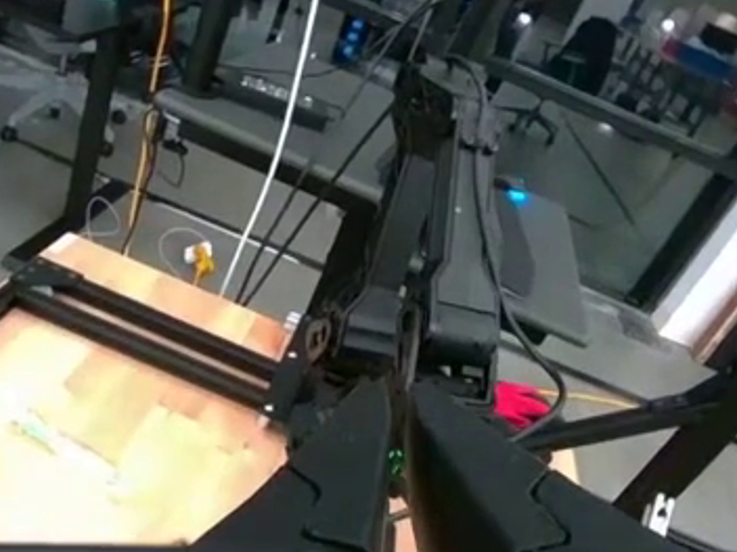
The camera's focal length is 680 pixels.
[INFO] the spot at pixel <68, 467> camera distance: 59.7 centimeters
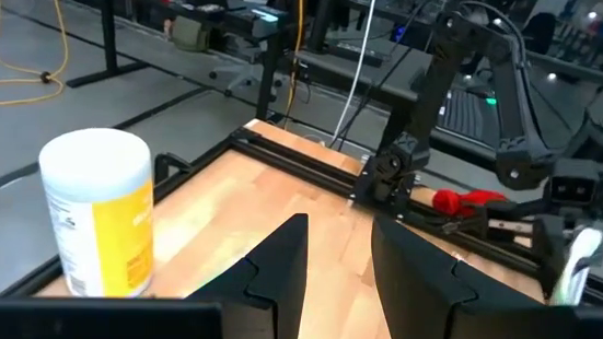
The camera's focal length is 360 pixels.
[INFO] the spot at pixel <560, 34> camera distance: 305.3 centimeters
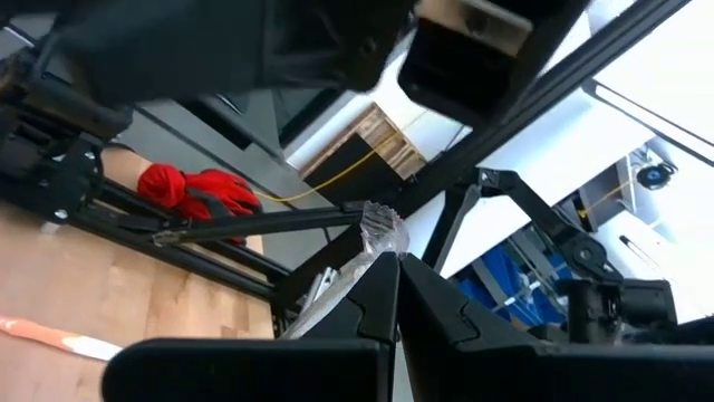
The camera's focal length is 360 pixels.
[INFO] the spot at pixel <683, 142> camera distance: 224.1 centimeters
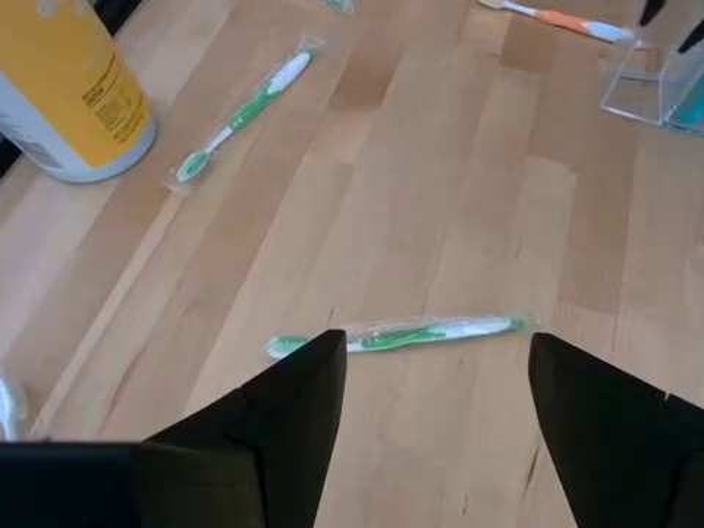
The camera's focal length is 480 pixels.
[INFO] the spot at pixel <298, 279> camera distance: 37.3 centimeters
